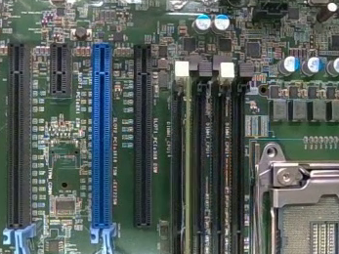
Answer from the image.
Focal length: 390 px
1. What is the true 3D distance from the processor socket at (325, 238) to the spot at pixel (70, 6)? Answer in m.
About 0.180 meters.
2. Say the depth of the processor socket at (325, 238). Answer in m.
About 0.200 meters.
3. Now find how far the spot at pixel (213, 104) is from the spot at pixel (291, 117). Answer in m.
About 0.042 meters.
